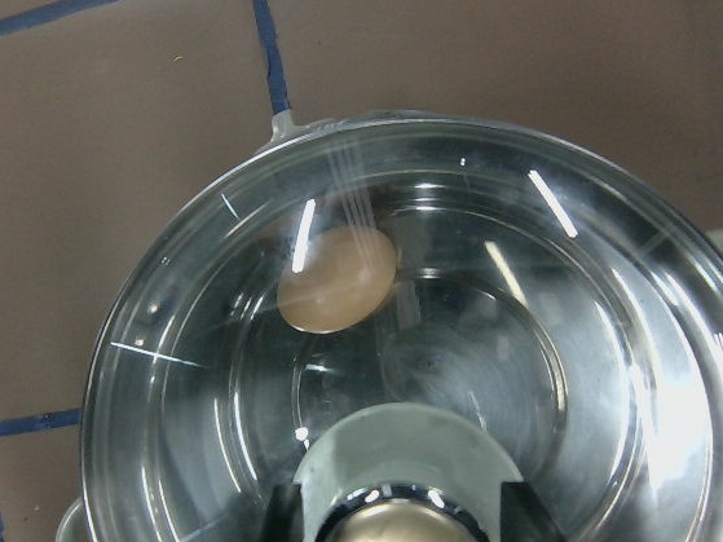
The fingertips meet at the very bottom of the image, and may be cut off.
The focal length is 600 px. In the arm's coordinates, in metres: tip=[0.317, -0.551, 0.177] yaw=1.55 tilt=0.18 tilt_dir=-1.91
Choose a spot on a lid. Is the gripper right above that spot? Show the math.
Lid: pixel (642, 369)
Going straight down, the gripper lands at: (401, 519)
Error right in the image ~ 0.087 m
Error up in the image ~ 0.026 m
Image right, in the arm's axes = (cos(yaw), sin(yaw)) = (cos(1.55), sin(1.55)) = (0.021, 1.000)
Image up, in the arm's axes = (-sin(yaw), cos(yaw)) = (-1.000, 0.021)
Move = error right * image right + error up * image up = 0.087 * (0.021, 1.000) + 0.026 * (-1.000, 0.021) = (-0.024, 0.088) m
New position = tip + move = (0.317, -0.551) + (-0.024, 0.088) = (0.293, -0.463) m
Length of the move = sqrt((-0.024)**2 + 0.088**2) = 0.091 m
Lined up (within 0.02 m)? 0.091 >= 0.02, so no
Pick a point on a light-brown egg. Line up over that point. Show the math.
Light-brown egg: pixel (331, 291)
Going straight down, the gripper lands at: (401, 519)
Error right in the image ~ -0.040 m
Error up in the image ~ 0.059 m
Image right, in the arm's axes = (cos(yaw), sin(yaw)) = (cos(1.55), sin(1.55)) = (0.021, 1.000)
Image up, in the arm's axes = (-sin(yaw), cos(yaw)) = (-1.000, 0.021)
Move = error right * image right + error up * image up = -0.040 * (0.021, 1.000) + 0.059 * (-1.000, 0.021) = (-0.060, -0.039) m
New position = tip + move = (0.317, -0.551) + (-0.060, -0.039) = (0.257, -0.590) m
Length of the move = sqrt((-0.060)**2 + (-0.039)**2) = 0.072 m
Already lined up (within 0.02 m)? 0.072 >= 0.02, so no
